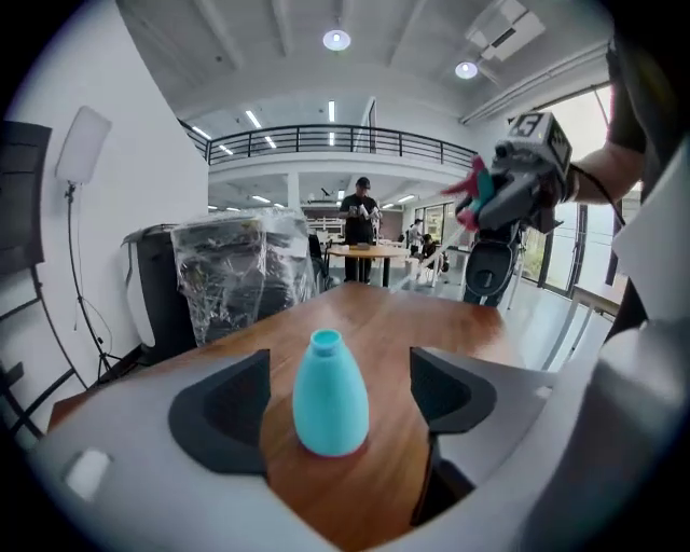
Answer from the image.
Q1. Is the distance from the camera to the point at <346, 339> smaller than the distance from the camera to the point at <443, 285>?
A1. Yes.

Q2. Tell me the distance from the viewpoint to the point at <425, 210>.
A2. 15.4ft.

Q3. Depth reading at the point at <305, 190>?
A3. 13.9ft.

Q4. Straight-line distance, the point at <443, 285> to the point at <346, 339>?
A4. 10.2ft.

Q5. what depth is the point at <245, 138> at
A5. 9.9ft.

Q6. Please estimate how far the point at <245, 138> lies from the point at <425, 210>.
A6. 18.1ft.

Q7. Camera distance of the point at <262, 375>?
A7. 0.2ft.

